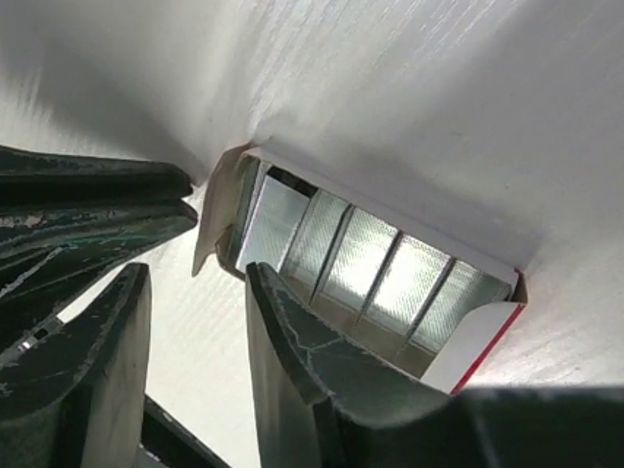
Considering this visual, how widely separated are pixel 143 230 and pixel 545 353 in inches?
3.93

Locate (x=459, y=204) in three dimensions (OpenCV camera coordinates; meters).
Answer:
(0.031, -0.007, 0.142)

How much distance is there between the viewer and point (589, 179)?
0.415 feet

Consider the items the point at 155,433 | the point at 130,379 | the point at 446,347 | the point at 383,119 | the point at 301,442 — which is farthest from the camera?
the point at 155,433

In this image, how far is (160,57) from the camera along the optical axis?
15.2cm

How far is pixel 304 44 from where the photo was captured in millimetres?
133

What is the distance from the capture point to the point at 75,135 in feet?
0.602

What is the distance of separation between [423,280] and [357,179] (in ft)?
0.094

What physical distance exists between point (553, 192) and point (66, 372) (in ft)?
0.319

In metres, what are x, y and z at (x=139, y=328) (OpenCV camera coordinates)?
(-0.031, 0.017, 0.109)

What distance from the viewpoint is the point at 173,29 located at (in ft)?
0.476

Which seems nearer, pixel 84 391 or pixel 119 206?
pixel 84 391

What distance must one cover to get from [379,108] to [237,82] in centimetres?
3.4

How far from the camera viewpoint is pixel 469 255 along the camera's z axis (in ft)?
0.483

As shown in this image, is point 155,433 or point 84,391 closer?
point 84,391

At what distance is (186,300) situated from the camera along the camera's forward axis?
210mm

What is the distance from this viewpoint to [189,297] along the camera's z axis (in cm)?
20.9

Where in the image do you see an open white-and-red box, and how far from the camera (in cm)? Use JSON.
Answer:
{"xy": [482, 342], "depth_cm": 15.3}
